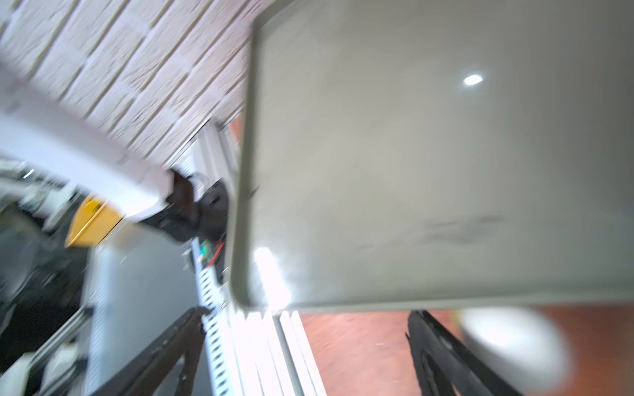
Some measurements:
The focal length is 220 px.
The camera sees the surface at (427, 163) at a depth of 4 inches.
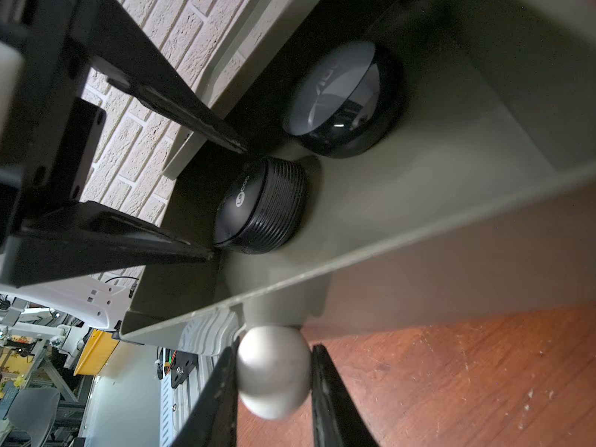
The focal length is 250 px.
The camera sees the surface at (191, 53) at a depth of 22 inches.
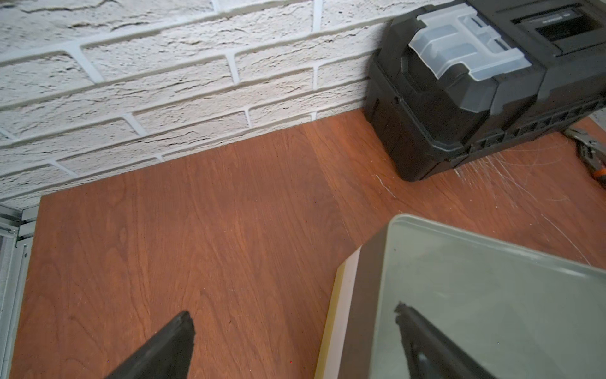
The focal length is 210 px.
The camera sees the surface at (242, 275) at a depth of 13 inches.
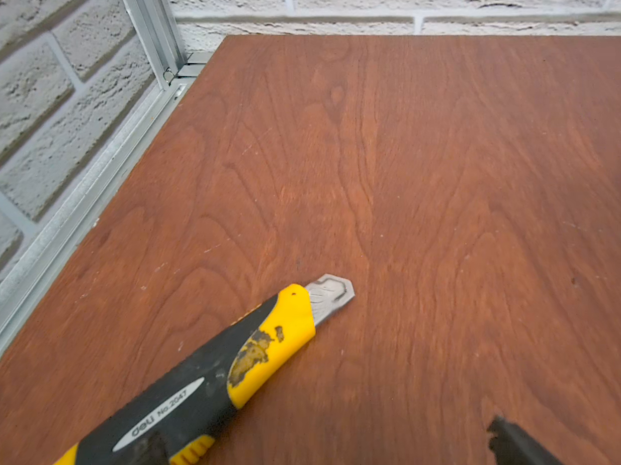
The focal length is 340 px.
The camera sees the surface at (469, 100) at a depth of 11 inches.
